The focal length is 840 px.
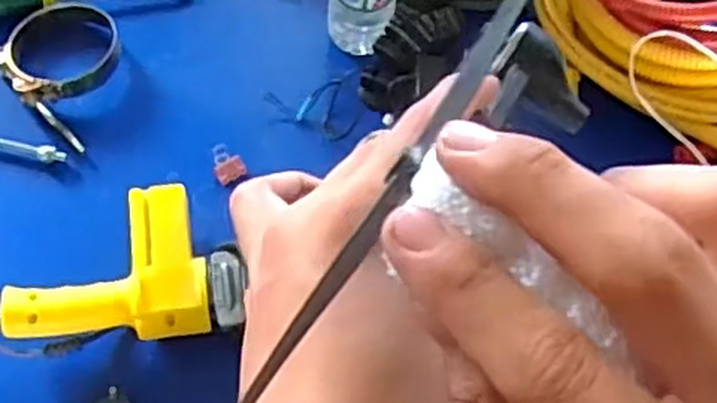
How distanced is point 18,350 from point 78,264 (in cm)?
9.2

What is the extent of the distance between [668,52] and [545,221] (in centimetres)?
63.5

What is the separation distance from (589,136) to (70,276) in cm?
49.4

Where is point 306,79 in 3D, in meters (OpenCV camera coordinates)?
(-0.051, -0.120, 0.825)

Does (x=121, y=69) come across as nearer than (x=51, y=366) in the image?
No

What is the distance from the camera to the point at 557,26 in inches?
31.70

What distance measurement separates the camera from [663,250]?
0.516 feet

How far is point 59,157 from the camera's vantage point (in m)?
0.75

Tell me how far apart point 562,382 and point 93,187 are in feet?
2.14

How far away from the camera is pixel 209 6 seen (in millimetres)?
842

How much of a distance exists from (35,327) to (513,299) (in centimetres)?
54.8

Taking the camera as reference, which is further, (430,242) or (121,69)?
(121,69)

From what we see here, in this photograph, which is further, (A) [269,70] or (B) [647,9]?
(A) [269,70]

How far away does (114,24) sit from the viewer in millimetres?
806

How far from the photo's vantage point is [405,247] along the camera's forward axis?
17.6 cm

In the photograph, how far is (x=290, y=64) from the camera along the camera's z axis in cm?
83.1

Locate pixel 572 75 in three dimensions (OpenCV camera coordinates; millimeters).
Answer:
(200, -118, 790)

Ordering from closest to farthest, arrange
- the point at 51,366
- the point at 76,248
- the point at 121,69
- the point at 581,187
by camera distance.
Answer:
1. the point at 581,187
2. the point at 51,366
3. the point at 76,248
4. the point at 121,69

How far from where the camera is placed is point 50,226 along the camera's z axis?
2.407ft

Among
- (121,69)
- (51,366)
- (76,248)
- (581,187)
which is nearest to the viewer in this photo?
(581,187)

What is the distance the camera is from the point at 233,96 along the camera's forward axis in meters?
0.81

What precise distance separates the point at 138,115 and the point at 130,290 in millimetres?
210

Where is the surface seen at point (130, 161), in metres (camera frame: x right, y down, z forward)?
(-0.208, -0.036, 0.763)
